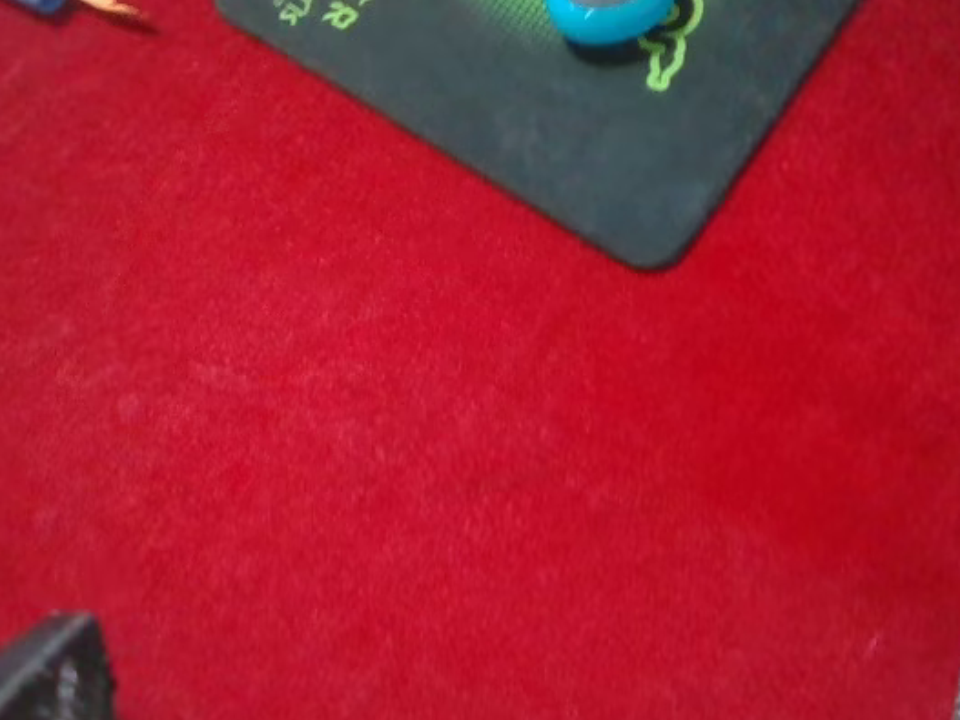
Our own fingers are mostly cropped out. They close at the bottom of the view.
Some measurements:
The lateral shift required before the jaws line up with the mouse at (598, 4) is 4.2 centimetres to the right.
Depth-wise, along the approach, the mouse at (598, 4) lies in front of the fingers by 38.6 centimetres.
